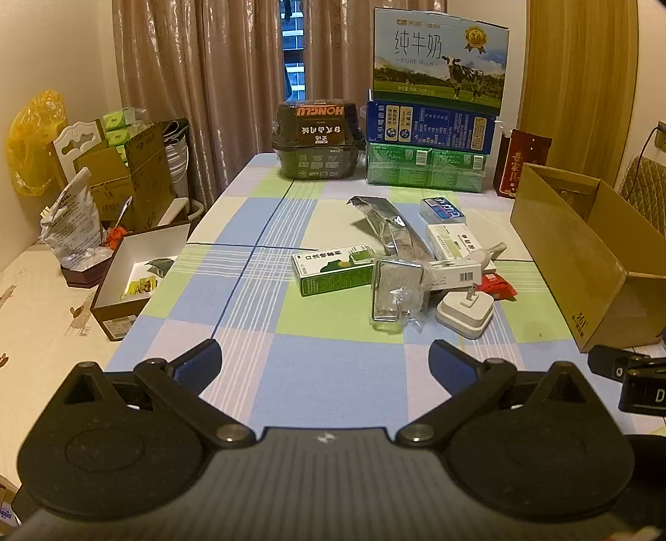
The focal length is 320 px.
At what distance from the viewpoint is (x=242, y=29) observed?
3.909 ft

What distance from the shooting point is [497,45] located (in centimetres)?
44.2

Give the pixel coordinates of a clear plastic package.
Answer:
(396,293)

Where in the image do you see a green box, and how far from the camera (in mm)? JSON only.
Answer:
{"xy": [332, 271], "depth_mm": 400}

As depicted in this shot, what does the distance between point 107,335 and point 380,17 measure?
92.7 centimetres

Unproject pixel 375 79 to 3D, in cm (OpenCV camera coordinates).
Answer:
(8.5, -37.3, 53.6)

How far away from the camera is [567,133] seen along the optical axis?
2.313 ft

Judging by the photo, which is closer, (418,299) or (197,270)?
(418,299)

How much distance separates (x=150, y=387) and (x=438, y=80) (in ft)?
2.147

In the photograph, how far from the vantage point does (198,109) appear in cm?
140.2

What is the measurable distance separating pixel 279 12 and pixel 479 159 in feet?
4.100

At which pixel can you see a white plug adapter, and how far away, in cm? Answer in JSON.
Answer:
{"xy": [465, 312], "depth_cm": 34.1}

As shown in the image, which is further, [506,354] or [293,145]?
[293,145]

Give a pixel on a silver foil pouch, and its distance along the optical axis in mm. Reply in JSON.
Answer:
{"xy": [387, 225], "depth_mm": 448}

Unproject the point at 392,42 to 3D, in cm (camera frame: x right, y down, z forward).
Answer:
(11.5, -43.1, 48.0)

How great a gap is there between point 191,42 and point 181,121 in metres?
0.439

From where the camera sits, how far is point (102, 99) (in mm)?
1327

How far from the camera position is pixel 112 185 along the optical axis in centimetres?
94.0

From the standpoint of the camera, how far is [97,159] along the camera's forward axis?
876mm

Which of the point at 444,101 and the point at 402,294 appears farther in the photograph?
the point at 444,101

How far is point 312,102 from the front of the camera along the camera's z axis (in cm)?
59.9

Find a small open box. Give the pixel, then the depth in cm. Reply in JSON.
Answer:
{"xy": [133, 280], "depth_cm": 80.8}
